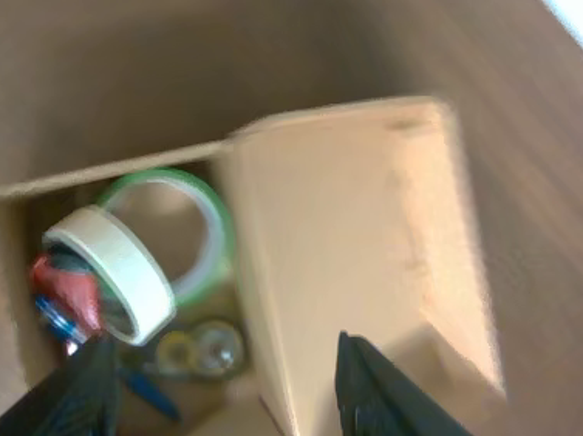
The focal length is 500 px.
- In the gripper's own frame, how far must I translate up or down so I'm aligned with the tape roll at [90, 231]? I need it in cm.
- It's 7.4 centimeters down.
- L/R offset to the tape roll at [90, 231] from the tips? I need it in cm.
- That's 7.8 centimeters to the left.
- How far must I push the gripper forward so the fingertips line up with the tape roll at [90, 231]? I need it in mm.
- Roughly 169 millimeters ahead of the tips.
